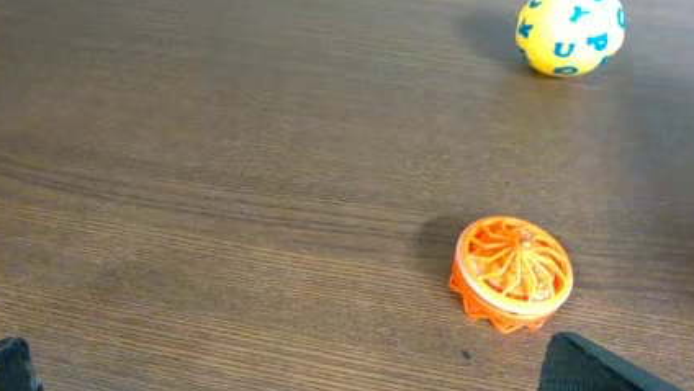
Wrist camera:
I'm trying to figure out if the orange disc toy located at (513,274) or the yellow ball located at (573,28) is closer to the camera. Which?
The orange disc toy, by the look of it.
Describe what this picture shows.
A round orange plastic object with curved ribs and a ball with letters on it sit on a brown wood-grain surface, with dark gripper tips at the lower edge.
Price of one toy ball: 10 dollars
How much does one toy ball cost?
One toy ball costs 10 dollars.
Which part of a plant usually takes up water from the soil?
The roots usually take up water from the soil.
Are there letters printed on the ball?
Yes, the ball has letters printed on it.
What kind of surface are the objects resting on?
A brown wood-grain surface
